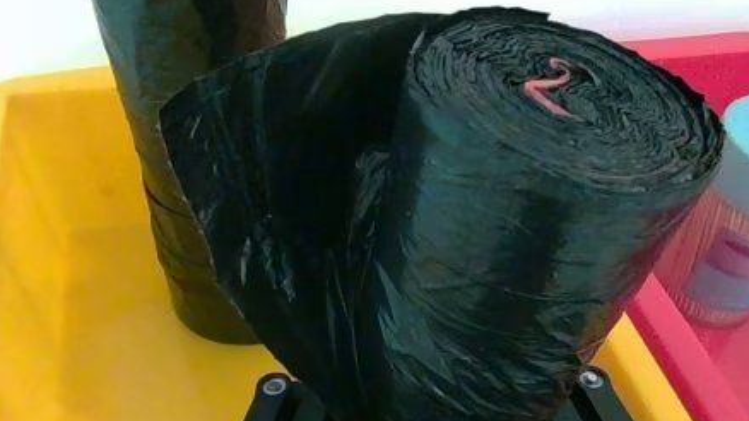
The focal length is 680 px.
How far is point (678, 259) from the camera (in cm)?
27.0
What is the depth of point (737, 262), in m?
0.25
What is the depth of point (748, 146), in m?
0.23
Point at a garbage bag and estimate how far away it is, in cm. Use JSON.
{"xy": [436, 201], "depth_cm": 8.5}
